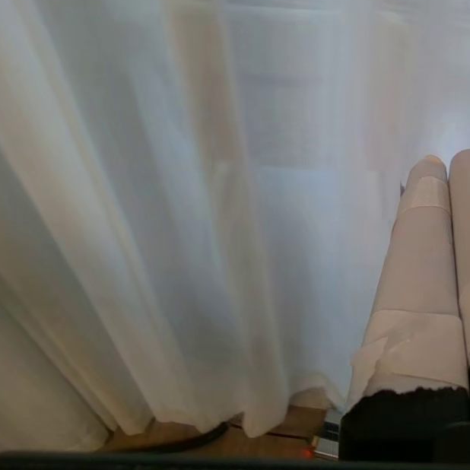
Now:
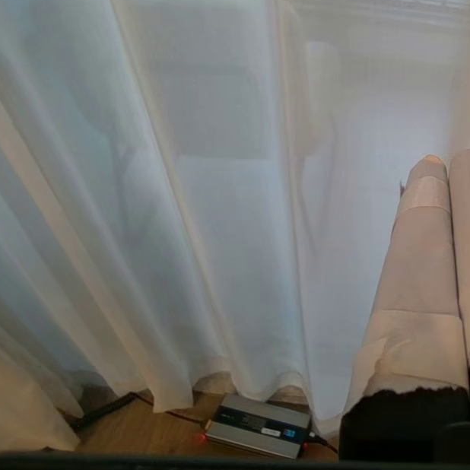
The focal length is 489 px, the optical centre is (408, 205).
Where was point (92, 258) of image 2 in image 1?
[238, 279]
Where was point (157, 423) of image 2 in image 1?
[260, 443]
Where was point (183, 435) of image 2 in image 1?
[287, 452]
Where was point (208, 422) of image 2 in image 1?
[314, 438]
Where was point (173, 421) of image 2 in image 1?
[275, 441]
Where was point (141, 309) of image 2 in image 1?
[268, 328]
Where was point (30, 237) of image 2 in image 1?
[182, 258]
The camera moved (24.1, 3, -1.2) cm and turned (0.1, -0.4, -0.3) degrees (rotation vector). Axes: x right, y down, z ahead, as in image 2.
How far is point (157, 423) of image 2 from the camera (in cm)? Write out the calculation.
In image 1: (260, 443)
Lens distortion: small
Without the rotation = (260, 443) rotated by (-0.1, 0.4, 0.3) degrees = (262, 443)
Shift in x = 262 - 157 = 105 px
Pixels from centre = 262 - 408 = -146 px
Depth = (focal length * move right - pixels from centre * move ahead) / shift = (489 * 24.1 - (-146) * (-1.2)) / 105 = (11784.9 - 175.2) / 105 = 11609.7 / 105 = 110.6 cm
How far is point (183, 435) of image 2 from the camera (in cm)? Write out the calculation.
In image 1: (287, 452)
Lens distortion: small
Without the rotation = (287, 452) rotated by (-0.1, 0.4, 0.3) degrees = (289, 452)
Shift in x = 289 - 183 = 106 px
Pixels from centre = 289 - 408 = -119 px
Depth = (focal length * move right - pixels from centre * move ahead) / shift = (489 * 24.1 - (-119) * (-1.2)) / 106 = (11784.9 - 142.8) / 106 = 11642.1 / 106 = 109.8 cm
